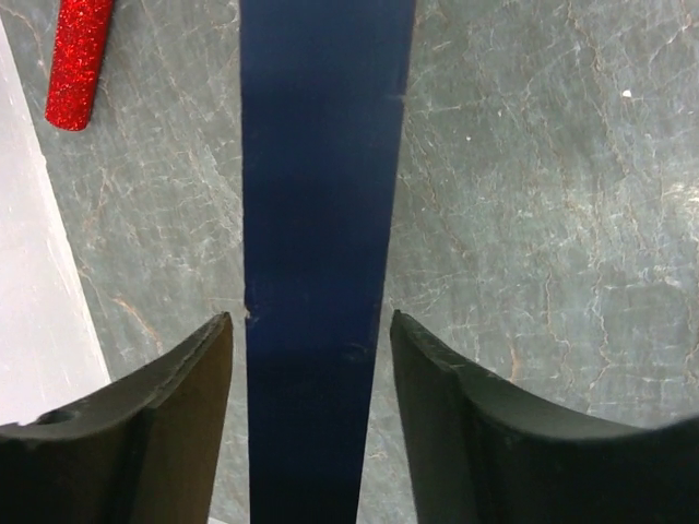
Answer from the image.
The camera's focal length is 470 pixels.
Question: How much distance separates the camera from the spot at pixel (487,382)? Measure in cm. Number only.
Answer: 9.2

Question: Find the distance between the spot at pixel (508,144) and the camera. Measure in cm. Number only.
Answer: 33.4

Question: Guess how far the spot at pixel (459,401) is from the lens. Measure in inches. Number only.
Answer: 3.2

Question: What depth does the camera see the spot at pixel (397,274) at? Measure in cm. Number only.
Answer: 40.5

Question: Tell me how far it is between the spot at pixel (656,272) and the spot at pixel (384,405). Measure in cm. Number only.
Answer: 25.5

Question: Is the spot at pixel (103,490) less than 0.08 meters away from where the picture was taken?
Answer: Yes

